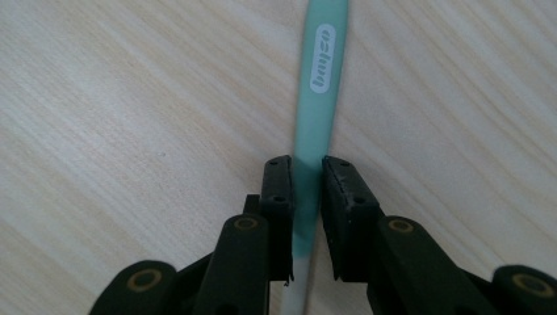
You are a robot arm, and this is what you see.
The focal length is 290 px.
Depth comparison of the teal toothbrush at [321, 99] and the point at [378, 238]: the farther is the teal toothbrush at [321, 99].
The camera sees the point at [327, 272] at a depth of 119 mm.
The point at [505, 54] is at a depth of 113 mm.
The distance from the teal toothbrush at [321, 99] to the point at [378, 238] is 60 mm.
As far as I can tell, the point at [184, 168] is 113 mm from the camera.
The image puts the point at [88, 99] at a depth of 110 mm.
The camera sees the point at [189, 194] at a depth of 114 mm.
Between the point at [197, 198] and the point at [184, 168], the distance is 13 mm.
